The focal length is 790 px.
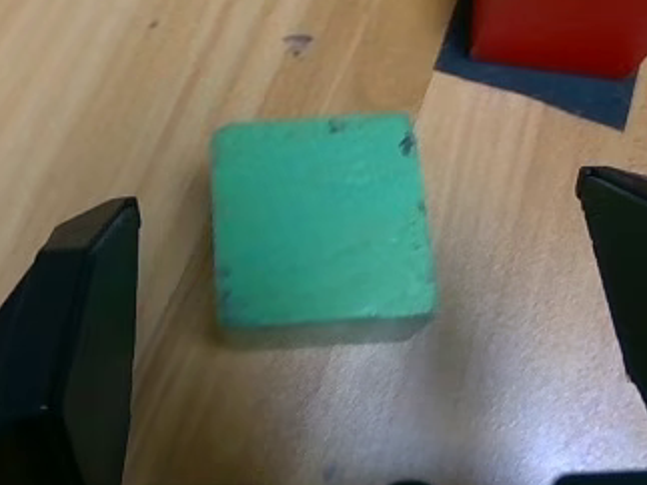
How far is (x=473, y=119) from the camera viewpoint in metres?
0.20

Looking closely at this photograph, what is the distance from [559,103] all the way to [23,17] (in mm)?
139

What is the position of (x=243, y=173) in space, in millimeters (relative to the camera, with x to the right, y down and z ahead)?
(-16, -14, 155)

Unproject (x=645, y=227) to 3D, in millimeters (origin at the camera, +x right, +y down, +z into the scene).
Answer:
(42, -2, 108)

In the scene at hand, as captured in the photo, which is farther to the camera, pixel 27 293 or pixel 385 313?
pixel 385 313

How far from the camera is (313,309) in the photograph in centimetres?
14.9

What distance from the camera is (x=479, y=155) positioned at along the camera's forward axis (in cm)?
19.5

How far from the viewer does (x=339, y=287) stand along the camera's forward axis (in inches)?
5.93

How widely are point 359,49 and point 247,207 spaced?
0.222ft

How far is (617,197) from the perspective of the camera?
0.377ft

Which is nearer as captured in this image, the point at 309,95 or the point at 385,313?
the point at 385,313

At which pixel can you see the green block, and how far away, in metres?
(321, 227), 0.154 metres

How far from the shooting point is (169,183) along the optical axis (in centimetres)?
18.9

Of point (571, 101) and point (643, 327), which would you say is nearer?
point (643, 327)

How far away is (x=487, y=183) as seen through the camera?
194mm

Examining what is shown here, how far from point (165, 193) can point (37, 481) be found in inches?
4.48

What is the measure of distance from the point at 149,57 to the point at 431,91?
0.07 m

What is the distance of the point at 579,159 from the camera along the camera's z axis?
196 millimetres
